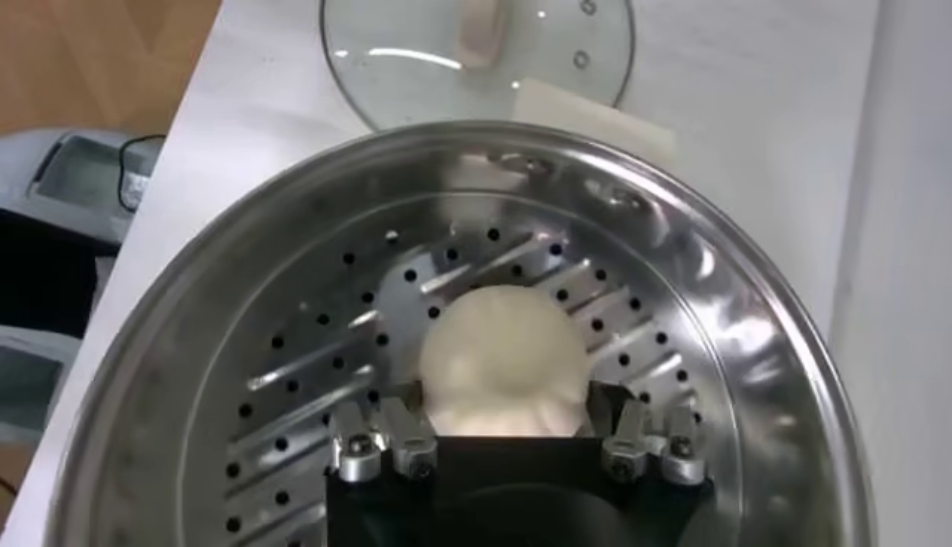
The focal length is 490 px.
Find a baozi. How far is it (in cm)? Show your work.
Pixel: (497, 360)
Edge pixels: (420, 361), (591, 361)
Apparent size = 591 − 420 = 171 px
True size ≈ 8.1 cm
Depth = focal length × true size / apparent size = 490 × 8.1 / 171 = 23.2 cm
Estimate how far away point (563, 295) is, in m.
0.269
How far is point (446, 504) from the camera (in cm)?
13.6
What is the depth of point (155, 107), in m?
1.150
